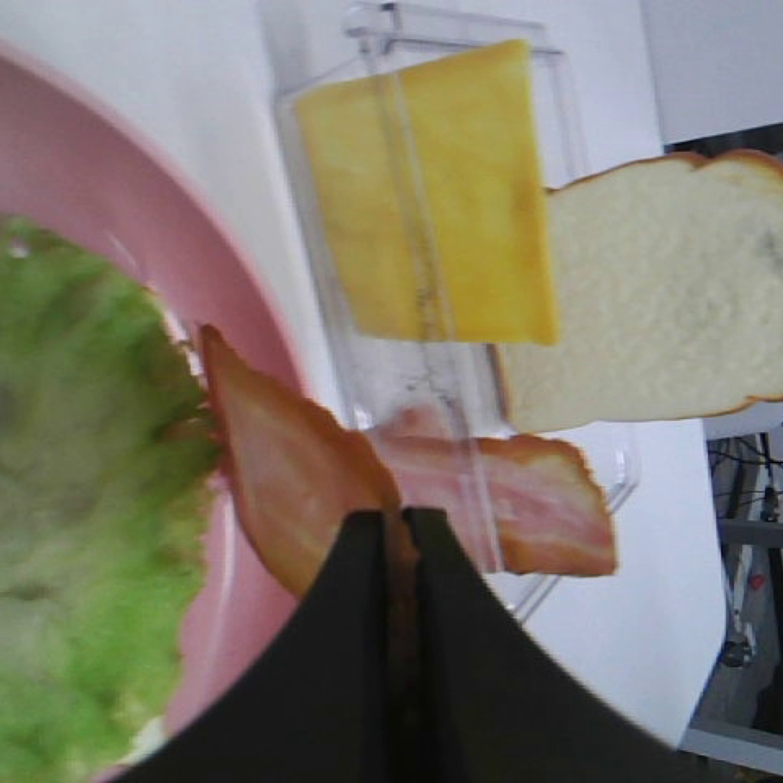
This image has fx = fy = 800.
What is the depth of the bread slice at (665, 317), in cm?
31.4
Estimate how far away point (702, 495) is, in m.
0.621
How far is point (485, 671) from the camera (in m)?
0.076
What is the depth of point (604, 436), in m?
0.357
